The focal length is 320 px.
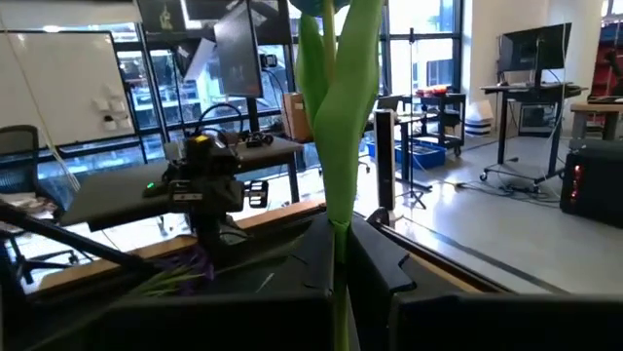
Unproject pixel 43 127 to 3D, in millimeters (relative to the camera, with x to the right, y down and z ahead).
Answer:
(-2235, -403, 2556)

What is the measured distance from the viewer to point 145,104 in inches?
118.45

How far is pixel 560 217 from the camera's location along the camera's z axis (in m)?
2.673

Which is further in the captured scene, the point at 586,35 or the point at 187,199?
the point at 586,35

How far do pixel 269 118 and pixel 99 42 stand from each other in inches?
61.18

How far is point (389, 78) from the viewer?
14.109ft

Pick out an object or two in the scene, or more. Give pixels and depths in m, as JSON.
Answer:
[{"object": "long leaf", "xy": [341, 107], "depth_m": 0.095}]

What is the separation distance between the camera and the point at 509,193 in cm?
323.4

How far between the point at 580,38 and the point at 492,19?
44.08 inches

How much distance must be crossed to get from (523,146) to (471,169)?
1065 millimetres

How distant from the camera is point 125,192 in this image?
1.089m

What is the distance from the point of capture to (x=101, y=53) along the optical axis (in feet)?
8.747

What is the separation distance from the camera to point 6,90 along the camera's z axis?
2.407 meters

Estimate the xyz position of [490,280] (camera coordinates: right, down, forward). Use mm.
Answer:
(311, 186, 565)

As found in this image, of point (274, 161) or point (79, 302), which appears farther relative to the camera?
point (274, 161)

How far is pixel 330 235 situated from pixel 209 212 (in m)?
0.530

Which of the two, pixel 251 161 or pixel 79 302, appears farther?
pixel 251 161

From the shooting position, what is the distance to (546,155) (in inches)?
154.33
